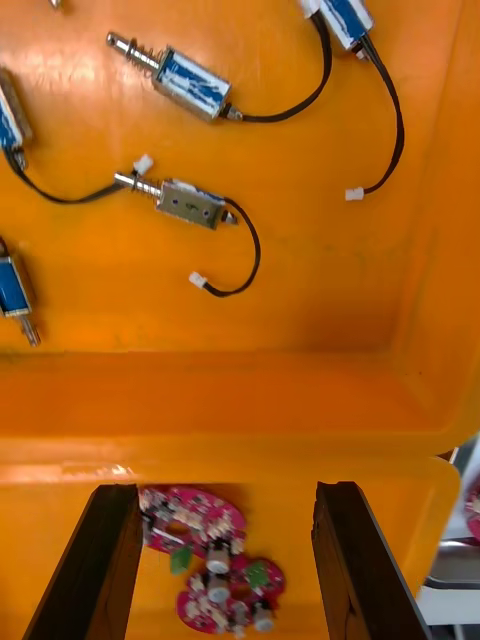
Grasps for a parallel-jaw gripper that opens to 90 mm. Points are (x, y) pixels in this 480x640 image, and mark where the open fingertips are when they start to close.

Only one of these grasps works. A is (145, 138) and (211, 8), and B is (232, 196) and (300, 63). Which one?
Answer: A

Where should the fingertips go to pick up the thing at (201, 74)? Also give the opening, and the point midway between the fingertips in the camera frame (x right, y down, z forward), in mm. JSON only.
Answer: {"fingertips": [[160, 124], [199, 31]], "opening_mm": 40, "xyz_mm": [-22, -100, 168]}

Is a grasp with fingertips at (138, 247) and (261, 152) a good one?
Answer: Yes

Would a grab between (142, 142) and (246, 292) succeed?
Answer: Yes

